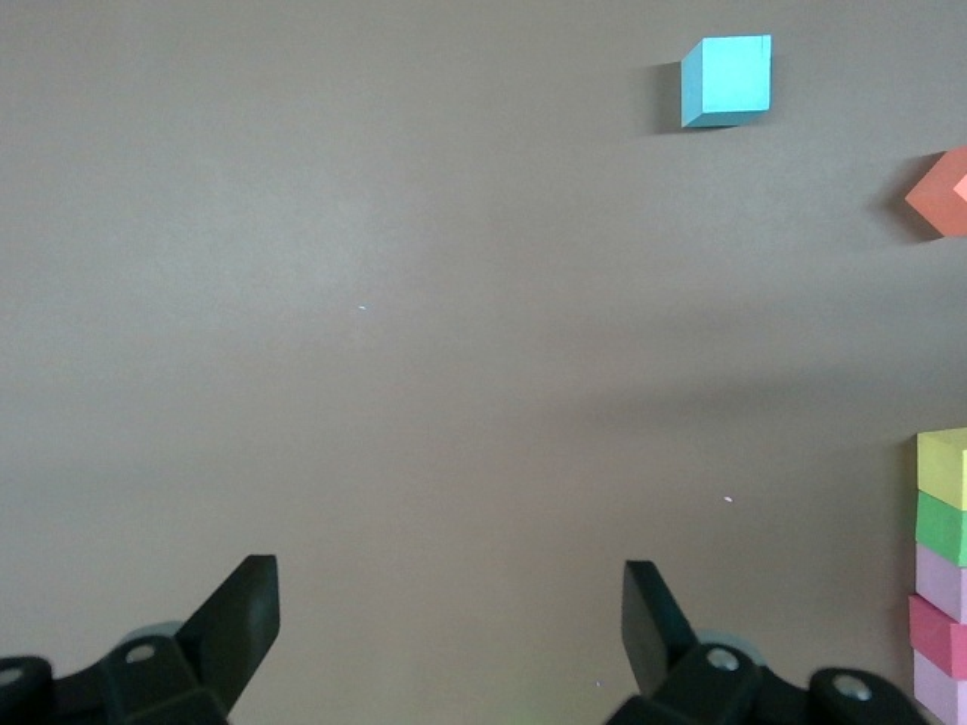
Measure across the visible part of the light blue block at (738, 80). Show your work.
Physical size ≈ 7.7 cm
Edge pixels: (682, 80), (769, 80)
Size in pixels = 769 - 682 = 87 px
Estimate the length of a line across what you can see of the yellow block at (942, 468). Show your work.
Physical size ≈ 7.1 cm
Edge pixels: (942, 431), (942, 500)
Size in pixels = 500 - 431 = 69 px
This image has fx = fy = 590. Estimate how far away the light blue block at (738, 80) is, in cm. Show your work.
Distance from the camera = focal length × physical size / size in pixels = 590 × 7.7 / 87 = 52.2 cm
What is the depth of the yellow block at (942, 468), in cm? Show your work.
Distance from the camera = focal length × physical size / size in pixels = 590 × 7.1 / 69 = 60.7 cm
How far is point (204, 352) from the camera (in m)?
0.601
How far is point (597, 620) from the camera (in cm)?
65.3
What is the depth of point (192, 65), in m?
0.556
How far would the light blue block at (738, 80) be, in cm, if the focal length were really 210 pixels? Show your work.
Distance from the camera = focal length × physical size / size in pixels = 210 × 7.7 / 87 = 18.6 cm
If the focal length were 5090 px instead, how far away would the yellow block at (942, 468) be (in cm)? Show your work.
Distance from the camera = focal length × physical size / size in pixels = 5090 × 7.1 / 69 = 523.8 cm
